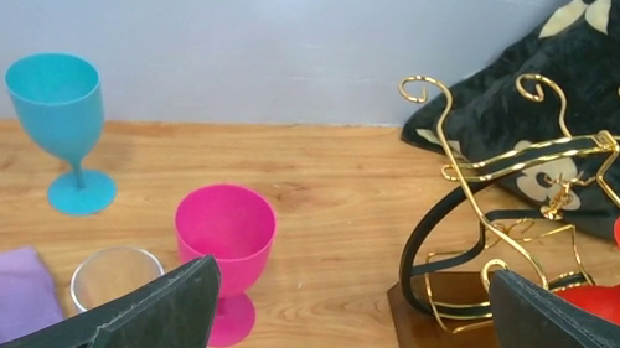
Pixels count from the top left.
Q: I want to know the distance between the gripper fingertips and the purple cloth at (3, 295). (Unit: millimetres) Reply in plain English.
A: Right now, the purple cloth at (3, 295) is 441 mm from the gripper tips.
